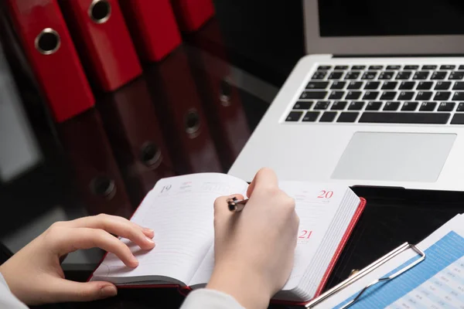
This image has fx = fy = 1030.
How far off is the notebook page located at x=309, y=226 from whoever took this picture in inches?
33.8

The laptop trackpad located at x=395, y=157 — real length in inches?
4.0

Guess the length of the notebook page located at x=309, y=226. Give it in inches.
6.1

